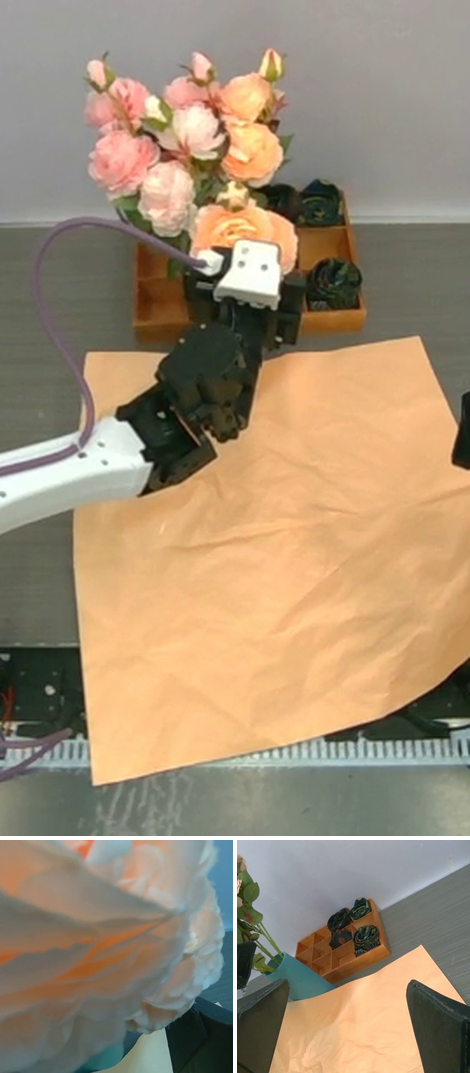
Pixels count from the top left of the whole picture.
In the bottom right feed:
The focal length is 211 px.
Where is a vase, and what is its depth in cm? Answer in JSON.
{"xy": [297, 978], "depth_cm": 47.1}
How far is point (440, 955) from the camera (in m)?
0.496
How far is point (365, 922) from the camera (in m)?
0.686
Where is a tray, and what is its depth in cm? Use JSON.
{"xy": [355, 964], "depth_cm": 60.0}
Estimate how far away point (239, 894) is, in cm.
39.6
